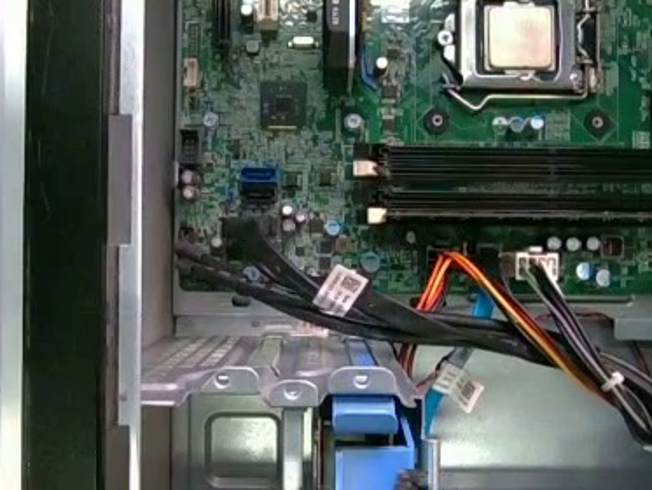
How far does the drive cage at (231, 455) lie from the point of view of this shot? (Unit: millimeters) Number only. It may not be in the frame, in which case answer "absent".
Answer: 333
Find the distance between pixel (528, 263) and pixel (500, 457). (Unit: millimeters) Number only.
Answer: 104
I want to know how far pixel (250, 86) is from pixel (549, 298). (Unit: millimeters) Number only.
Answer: 162
